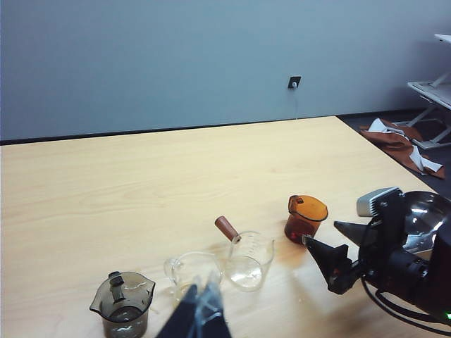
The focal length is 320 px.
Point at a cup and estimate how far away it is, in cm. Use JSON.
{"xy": [251, 253], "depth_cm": 49.4}
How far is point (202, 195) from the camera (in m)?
0.582
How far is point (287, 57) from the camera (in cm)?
213.4
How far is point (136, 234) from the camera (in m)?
0.488
